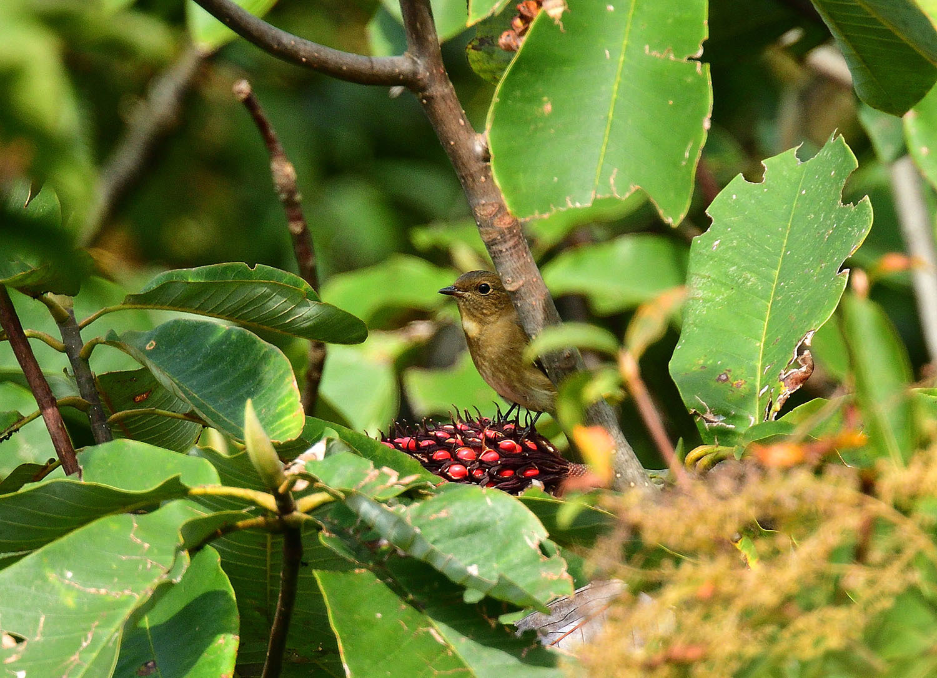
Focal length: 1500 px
From the camera's point of view, is the dark seed pod at x=485, y=452 or the bare brown stick at x=295, y=229 farther away? Answer in a sentence.
The bare brown stick sits farther back.
How wide is the dark seed pod at x=485, y=452, so I know how far to open the claw? Answer in a sentence.
It measures about 1.9 inches.
What's the biggest dimension of the dark seed pod at x=485, y=452? Tell me briefly.
5.2 inches end to end.
